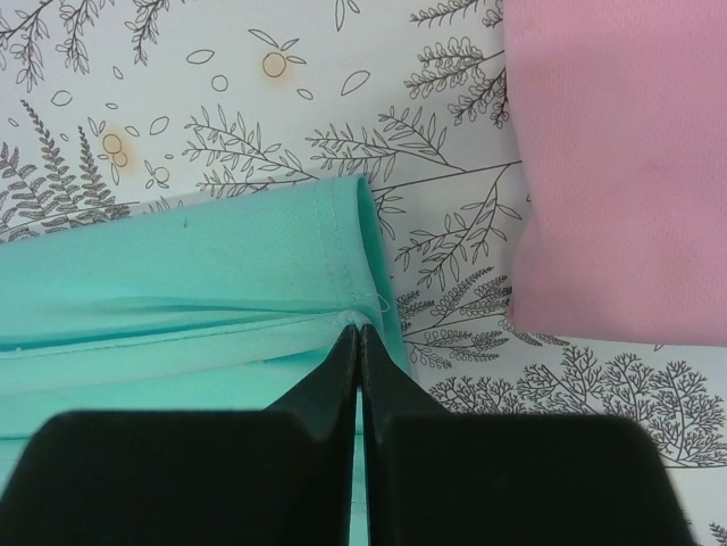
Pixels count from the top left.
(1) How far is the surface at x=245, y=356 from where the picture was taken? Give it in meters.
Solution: The surface at x=245, y=356 sits about 0.180 meters away.
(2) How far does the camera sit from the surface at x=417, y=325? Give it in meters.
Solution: Its depth is about 0.173 meters.
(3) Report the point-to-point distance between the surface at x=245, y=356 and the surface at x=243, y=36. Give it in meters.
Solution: Roughly 0.118 meters in a straight line.
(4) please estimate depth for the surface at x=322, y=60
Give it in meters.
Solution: About 0.149 meters from the camera.
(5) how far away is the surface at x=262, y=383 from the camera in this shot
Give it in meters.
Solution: About 0.188 meters.
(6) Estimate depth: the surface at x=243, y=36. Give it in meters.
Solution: The camera is 0.152 meters from the surface at x=243, y=36.
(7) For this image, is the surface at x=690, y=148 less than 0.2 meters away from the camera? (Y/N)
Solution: Y
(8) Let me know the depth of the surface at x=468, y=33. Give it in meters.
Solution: 0.135 meters, roughly.
